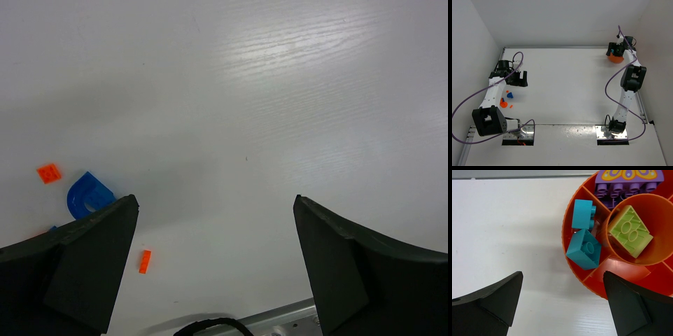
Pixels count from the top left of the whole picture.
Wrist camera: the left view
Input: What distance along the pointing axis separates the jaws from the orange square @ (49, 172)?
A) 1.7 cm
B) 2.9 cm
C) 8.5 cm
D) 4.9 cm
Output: C)
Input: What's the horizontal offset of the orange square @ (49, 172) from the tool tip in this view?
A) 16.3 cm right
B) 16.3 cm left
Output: B)
